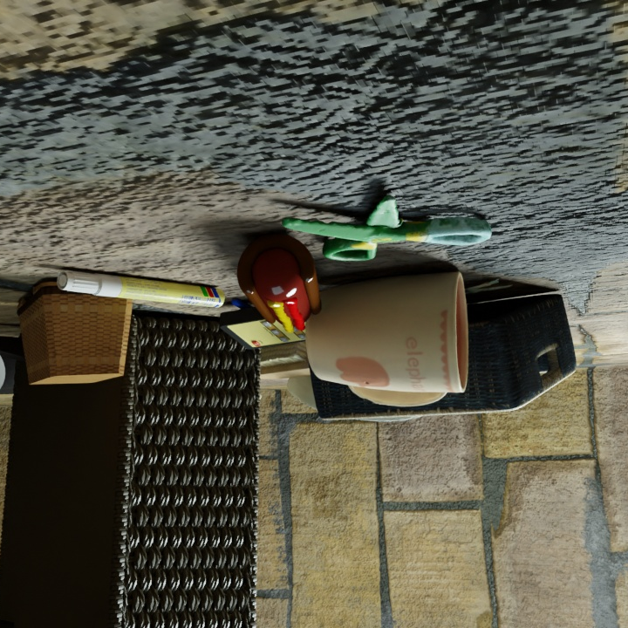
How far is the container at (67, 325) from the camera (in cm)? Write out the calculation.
Edge pixels: (17, 310), (132, 310)
Real size across the view ≈ 8.1 cm
Size in the image = 132 − 17 = 115 px
Focal length ≈ 800 px
Distance from the camera = focal length × real size / size in the image = 800 × 8.1 / 115 = 56.3 cm
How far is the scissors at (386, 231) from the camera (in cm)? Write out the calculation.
Edge pixels: (282, 222), (491, 234)
Real size across the view ≈ 10.3 cm
Size in the image = √((491 − 282)² + (234 − 222)²) = 209 px
Distance from the camera = focal length × real size / size in the image = 800 × 10.3 / 209 = 39.4 cm
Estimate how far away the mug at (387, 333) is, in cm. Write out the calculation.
Edge pixels: (306, 334), (469, 333)
Real size across the view ≈ 11.6 cm
Size in the image = √((469 − 306)² + (334 − 333)²) = 163 px
Distance from the camera = focal length × real size / size in the image = 800 × 11.6 / 163 = 56.9 cm
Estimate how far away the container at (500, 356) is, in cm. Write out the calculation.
Edge pixels: (309, 381), (573, 344)
Real size across the view ≈ 23.0 cm
Size in the image = √((573 − 309)² + (381 − 344)²) = 267 px
Distance from the camera = focal length × real size / size in the image = 800 × 23.0 / 267 = 68.9 cm
